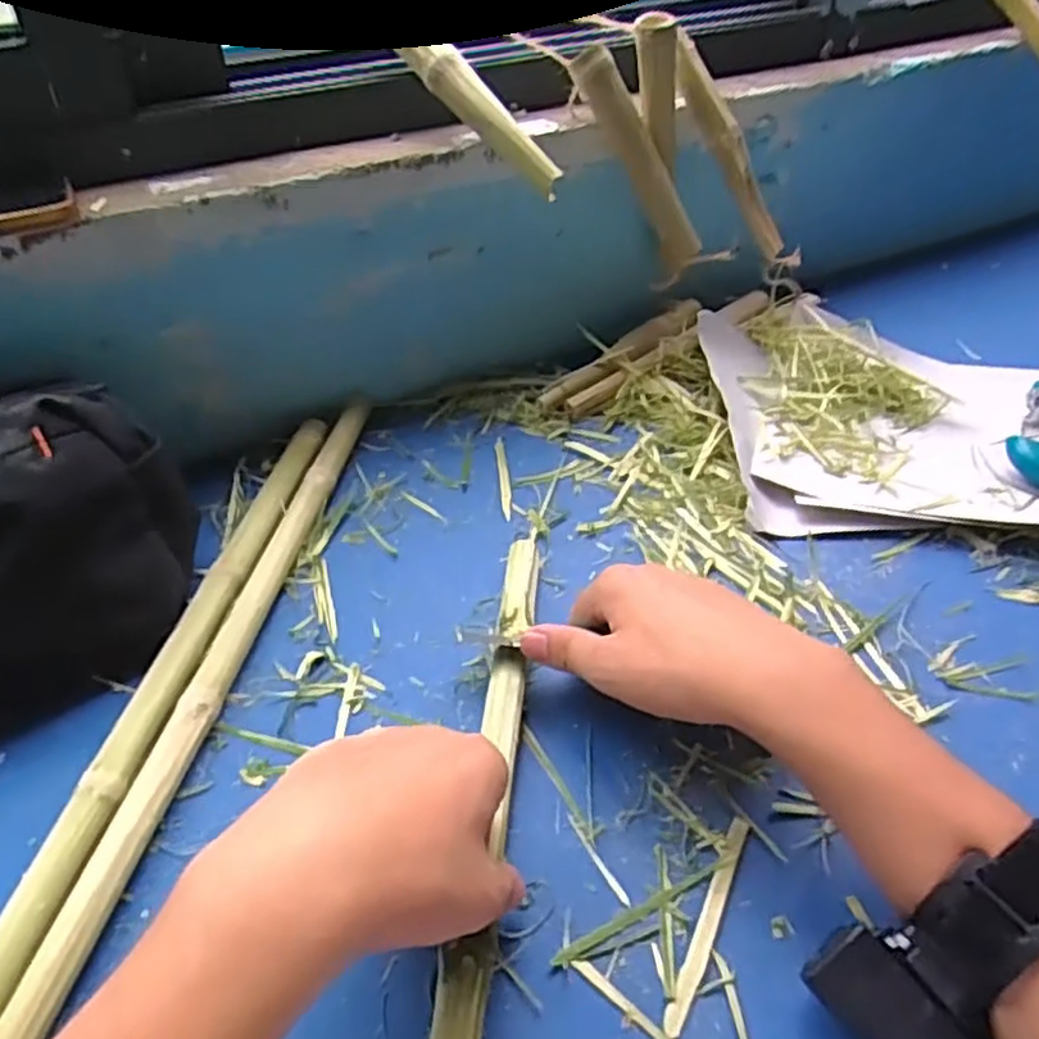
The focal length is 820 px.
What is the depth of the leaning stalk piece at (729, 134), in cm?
63.3
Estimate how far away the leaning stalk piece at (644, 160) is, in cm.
60.8
